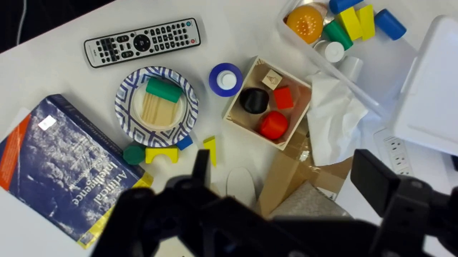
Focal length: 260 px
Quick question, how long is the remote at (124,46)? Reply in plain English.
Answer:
Best guess, 8.2 in.
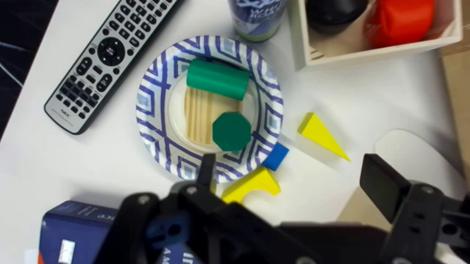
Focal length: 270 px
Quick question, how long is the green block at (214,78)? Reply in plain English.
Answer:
Best guess, 2.5 in.
